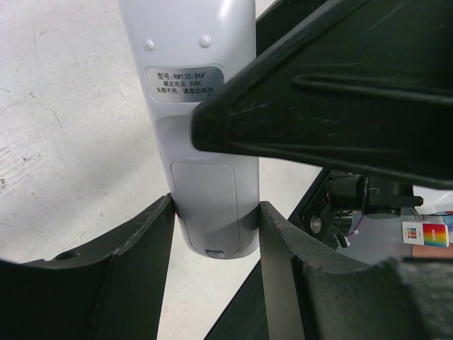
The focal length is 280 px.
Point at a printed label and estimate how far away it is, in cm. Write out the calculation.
Location: (189, 84)
Endpoints: (184, 68), (185, 102)
Size in the image = √((185 − 184)² + (102 − 68)²) = 34 px
True size ≈ 1.1 cm
Distance = focal length × true size / size in the image = 280 × 1.1 / 34 = 9.1 cm
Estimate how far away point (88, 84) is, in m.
0.270
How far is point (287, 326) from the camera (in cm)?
7.5
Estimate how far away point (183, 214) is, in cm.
13.7
